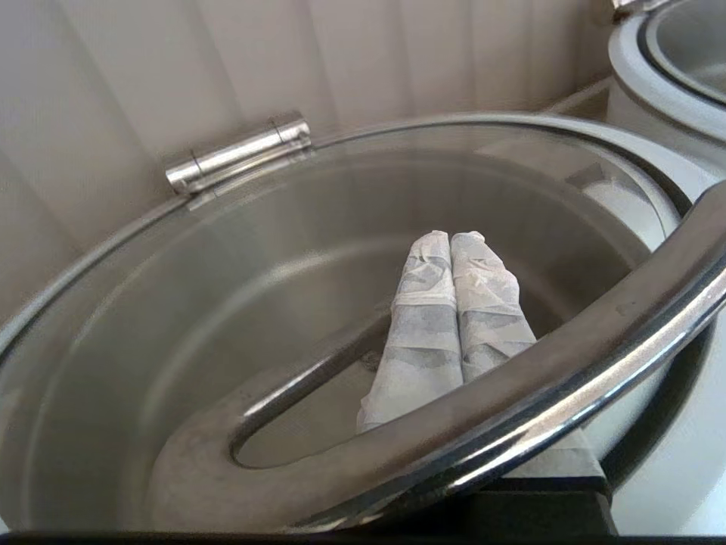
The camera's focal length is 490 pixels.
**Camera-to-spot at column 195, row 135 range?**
~40.6 cm.

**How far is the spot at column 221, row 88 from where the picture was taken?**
~39.8 cm.

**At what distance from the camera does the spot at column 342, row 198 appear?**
~37.6 cm.

